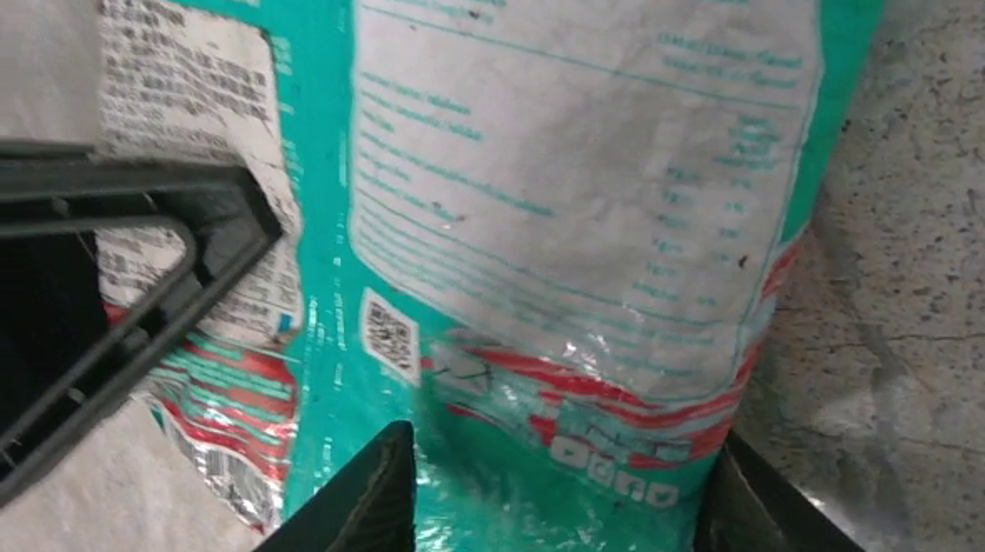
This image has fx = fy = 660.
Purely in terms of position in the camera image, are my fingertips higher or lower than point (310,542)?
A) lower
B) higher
B
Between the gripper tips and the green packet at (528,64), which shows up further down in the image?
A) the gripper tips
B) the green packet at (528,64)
A
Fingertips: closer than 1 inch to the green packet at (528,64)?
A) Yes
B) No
B
